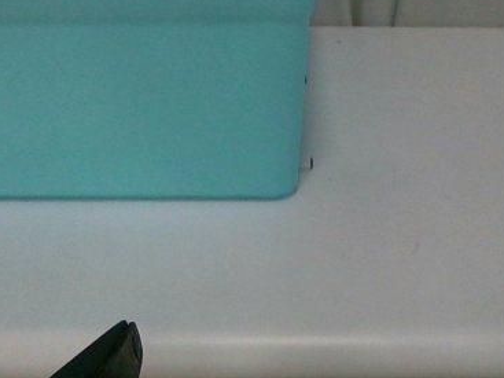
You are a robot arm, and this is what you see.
Distance of the turquoise plastic bin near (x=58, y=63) from the gripper fingertips? Roughly is fine.
=> I'd put it at 22 cm.
